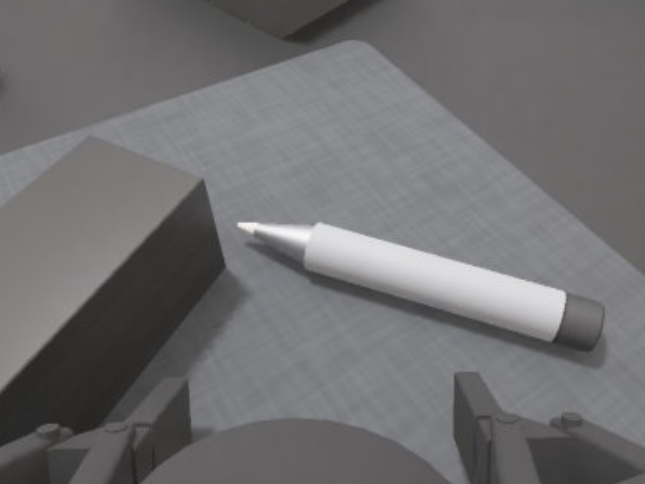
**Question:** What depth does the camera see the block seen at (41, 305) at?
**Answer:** Roughly 151 mm.

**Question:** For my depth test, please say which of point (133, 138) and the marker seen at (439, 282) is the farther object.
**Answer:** Point (133, 138), by depth.

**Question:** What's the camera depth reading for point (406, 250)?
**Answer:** 197 mm from the camera.

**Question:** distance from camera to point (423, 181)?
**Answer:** The depth is 243 mm.

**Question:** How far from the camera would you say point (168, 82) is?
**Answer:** Roughly 291 mm from the viewpoint.

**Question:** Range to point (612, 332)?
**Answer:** The depth is 194 mm.

